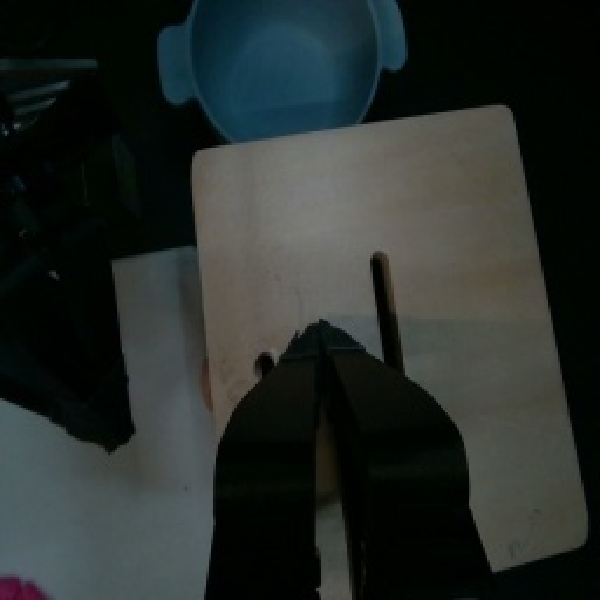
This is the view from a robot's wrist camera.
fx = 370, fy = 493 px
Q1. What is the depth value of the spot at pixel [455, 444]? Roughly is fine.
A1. about 7 cm

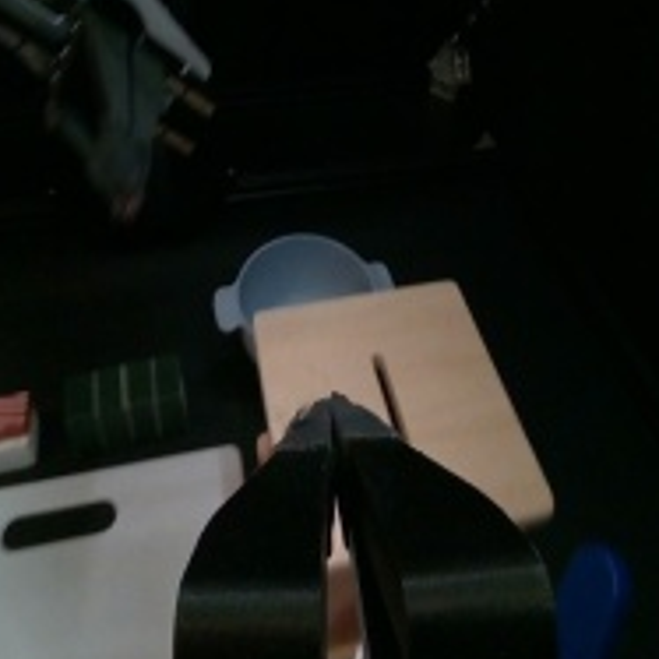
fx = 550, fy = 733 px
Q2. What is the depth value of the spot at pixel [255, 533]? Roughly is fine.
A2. about 8 cm

